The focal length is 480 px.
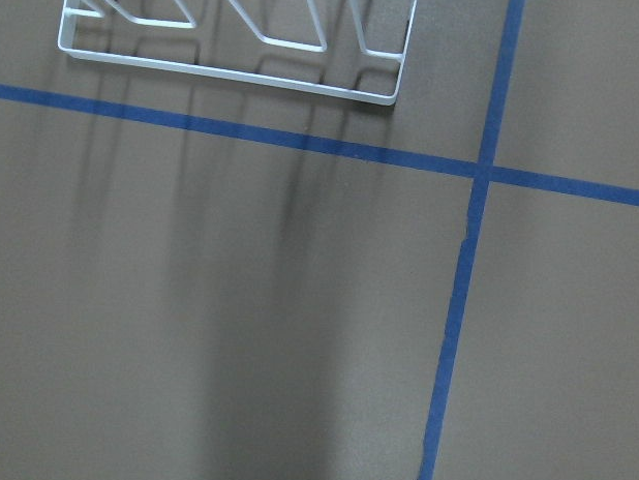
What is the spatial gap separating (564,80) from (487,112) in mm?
51

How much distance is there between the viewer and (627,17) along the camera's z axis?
29.5cm

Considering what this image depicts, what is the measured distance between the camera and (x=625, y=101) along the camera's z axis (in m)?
0.296

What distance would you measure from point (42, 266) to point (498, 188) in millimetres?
313

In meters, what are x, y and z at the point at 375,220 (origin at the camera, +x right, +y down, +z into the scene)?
(0.037, -0.012, 0.312)

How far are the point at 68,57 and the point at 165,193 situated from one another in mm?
118

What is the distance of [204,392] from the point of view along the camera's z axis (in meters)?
0.324

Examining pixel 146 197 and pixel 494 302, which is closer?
pixel 494 302

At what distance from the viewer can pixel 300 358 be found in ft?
1.043

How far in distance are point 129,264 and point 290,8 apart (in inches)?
7.95

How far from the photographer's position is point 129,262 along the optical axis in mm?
328

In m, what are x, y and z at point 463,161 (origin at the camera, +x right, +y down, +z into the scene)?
(0.092, -0.050, 0.305)

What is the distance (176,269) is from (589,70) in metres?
0.296

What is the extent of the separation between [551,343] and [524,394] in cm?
3.6

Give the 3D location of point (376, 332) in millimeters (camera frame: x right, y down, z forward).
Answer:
(38, 61, 313)

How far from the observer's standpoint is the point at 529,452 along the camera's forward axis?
304 mm

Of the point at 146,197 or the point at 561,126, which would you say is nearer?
the point at 561,126

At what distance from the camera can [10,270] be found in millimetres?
337

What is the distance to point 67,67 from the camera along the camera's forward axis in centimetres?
33.0

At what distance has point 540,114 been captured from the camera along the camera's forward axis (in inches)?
11.83
